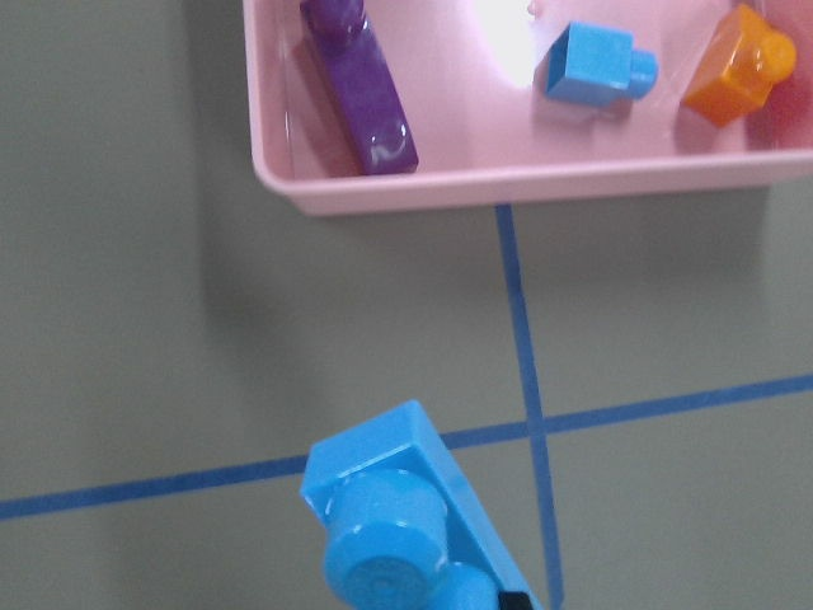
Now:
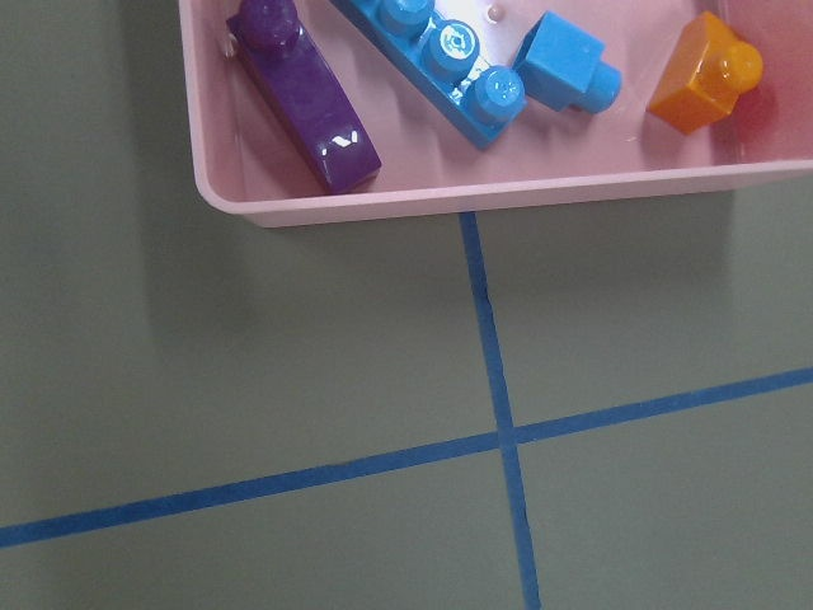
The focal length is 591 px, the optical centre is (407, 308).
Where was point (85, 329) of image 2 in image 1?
[142, 312]
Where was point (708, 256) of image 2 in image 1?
[743, 250]
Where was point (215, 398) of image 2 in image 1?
[259, 379]
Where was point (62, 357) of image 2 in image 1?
[121, 338]
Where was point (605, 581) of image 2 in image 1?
[633, 569]
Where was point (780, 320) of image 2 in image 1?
out of view
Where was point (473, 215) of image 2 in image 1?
[509, 207]
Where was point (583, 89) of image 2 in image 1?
[617, 85]
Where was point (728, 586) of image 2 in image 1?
[759, 580]
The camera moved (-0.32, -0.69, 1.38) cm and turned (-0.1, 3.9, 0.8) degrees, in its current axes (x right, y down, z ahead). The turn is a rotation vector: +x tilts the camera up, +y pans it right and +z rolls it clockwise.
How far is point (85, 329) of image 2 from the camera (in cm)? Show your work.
Match in image 1: (142, 312)
Lens distortion: small
Corrected for the turn = (142, 312) rotated by (0.1, -3.9, -0.8) degrees = (92, 315)
Shift in y = 315 - 329 = -14 px
Pixels from centre = 315 - 308 = 7 px
Depth = (focal length * move down - pixels from centre * move ahead) / shift = (591 * (-0.69) - 7 * 1.38) / (-14) = (-407.79 - 9.66) / (-14) = -417.45 / (-14) = 29.8 cm
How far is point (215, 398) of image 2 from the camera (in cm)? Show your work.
Match in image 1: (259, 379)
Lens distortion: small
Corrected for the turn = (259, 379) rotated by (0.1, -3.9, -0.8) degrees = (217, 382)
Shift in y = 382 - 398 = -16 px
Pixels from centre = 382 - 308 = 74 px
Depth = (focal length * move down - pixels from centre * move ahead) / shift = (591 * (-0.69) - 74 * 1.38) / (-16) = (-407.79 - 102.12) / (-16) = -509.91 / (-16) = 31.9 cm
